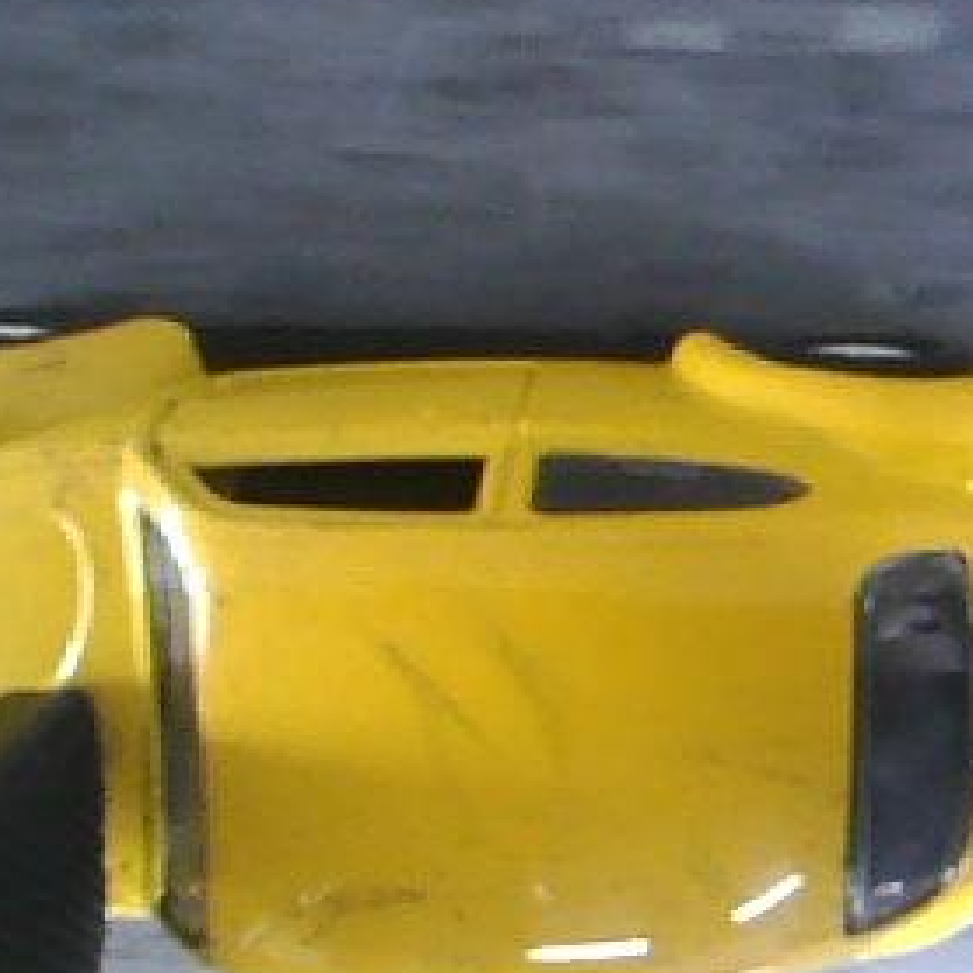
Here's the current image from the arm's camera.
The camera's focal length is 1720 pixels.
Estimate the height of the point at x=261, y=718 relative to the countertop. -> 0.036 m
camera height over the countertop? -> 0.142 m
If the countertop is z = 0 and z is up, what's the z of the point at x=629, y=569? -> 0.034 m
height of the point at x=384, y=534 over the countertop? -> 0.034 m
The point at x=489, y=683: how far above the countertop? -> 0.035 m
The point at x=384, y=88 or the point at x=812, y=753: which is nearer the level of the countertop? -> the point at x=384, y=88
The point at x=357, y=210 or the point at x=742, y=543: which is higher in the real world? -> the point at x=742, y=543
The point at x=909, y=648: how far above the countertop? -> 0.032 m
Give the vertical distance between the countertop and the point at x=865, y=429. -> 0.023 m
